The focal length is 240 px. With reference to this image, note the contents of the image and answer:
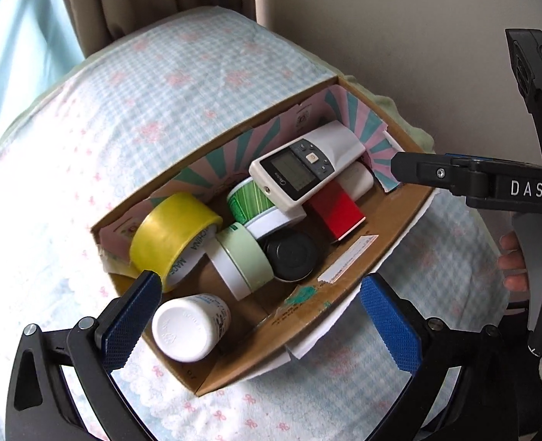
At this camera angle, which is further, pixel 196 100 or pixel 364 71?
pixel 364 71

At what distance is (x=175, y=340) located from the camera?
145 mm

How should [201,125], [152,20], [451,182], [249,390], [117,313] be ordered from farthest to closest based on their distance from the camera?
[152,20] → [201,125] → [249,390] → [451,182] → [117,313]

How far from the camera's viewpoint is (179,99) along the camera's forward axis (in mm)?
328

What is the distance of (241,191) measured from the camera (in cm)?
23.0

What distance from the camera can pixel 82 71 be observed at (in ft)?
1.083

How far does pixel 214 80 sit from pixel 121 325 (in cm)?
39.4

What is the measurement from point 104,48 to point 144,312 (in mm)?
705

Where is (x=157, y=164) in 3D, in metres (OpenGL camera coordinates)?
(-0.157, 0.076, -0.294)

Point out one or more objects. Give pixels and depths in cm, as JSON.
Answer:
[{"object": "pale green jar", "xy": [244, 258], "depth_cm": 20.3}, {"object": "glossy yellow tape roll", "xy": [171, 232], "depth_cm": 18.0}, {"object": "white bottle", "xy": [189, 327], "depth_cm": 14.8}, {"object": "green striped tub", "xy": [251, 200], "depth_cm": 22.7}, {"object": "white remote", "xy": [305, 164], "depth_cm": 22.5}, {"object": "black round lid", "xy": [289, 252], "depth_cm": 22.8}]

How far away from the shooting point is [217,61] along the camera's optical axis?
0.364m

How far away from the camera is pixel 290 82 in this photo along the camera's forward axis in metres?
0.354

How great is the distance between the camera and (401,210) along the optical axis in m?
0.213

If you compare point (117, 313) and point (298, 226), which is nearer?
point (117, 313)

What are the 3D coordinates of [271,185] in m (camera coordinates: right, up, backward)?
(0.000, 0.030, -0.203)

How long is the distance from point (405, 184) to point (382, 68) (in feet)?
1.306

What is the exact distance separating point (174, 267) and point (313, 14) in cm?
69.6

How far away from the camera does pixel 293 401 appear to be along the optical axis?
0.218 metres
